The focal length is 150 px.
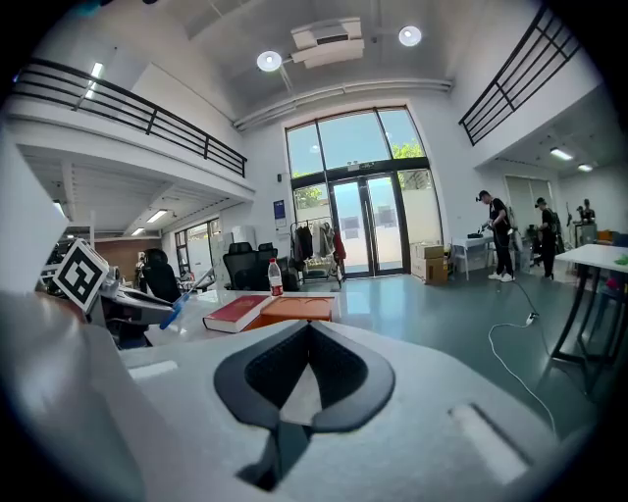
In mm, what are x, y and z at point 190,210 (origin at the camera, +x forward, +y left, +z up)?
(4033, 4023, 1255)

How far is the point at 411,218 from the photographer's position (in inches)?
118.79

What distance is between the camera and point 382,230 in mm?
3195

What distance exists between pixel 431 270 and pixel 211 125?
18.802 ft

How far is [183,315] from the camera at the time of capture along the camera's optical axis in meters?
0.583

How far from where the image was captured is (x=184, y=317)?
22.03 inches

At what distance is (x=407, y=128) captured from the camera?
281.4 centimetres

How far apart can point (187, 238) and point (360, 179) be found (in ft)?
20.882

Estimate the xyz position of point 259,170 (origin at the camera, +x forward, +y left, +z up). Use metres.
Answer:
(3.616, 1.421, 2.113)

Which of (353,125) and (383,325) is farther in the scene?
(353,125)

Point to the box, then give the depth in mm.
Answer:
[293, 308], 471 mm

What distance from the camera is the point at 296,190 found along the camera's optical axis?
3.681 metres

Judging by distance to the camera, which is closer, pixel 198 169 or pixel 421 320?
pixel 421 320

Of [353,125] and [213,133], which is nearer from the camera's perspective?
[213,133]

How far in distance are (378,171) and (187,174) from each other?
3921 mm

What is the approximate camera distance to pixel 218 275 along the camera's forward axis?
12.215ft

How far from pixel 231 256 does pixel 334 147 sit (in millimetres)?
3491

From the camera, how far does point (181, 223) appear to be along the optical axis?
4605 mm
